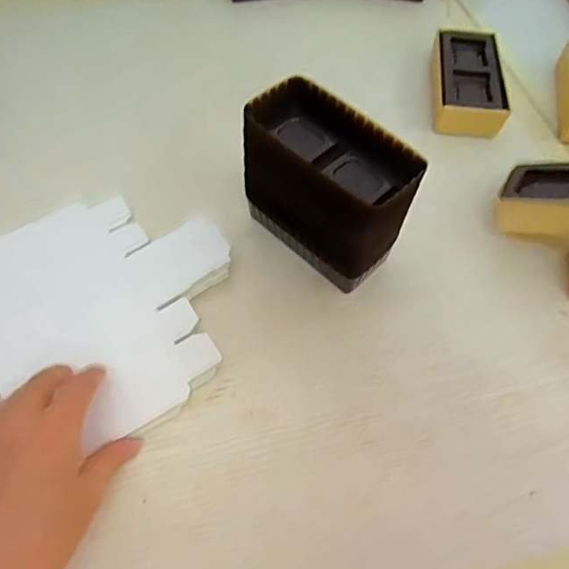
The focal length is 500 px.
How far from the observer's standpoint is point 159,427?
0.32m

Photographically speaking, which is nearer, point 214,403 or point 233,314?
point 214,403

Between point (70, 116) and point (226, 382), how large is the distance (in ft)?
1.14

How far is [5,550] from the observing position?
8.75 inches

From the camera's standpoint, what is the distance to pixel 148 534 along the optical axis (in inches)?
11.68

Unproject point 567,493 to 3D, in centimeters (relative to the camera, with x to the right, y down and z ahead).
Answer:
(17.2, 12.7, 30.9)

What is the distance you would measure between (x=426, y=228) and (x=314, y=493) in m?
0.23

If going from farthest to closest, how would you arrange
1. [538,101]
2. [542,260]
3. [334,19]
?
[334,19], [538,101], [542,260]

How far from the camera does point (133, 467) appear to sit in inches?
12.27

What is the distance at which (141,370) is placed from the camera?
0.34 metres

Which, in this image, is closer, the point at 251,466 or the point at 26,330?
the point at 251,466

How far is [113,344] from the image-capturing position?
1.141 feet

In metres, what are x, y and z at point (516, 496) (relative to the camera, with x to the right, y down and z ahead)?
(0.141, 0.129, 0.308)

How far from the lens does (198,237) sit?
1.260 ft

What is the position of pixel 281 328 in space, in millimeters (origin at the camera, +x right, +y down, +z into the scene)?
(-2, 31, 359)

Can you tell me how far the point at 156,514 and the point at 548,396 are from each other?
0.865 ft

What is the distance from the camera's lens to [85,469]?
0.27 meters

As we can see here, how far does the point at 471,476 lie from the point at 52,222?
358 millimetres

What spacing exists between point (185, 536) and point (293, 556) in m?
0.07

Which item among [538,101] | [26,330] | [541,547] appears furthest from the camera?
[538,101]

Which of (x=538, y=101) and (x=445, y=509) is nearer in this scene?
(x=445, y=509)

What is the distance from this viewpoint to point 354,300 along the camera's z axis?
1.220 ft

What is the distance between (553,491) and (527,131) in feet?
1.05
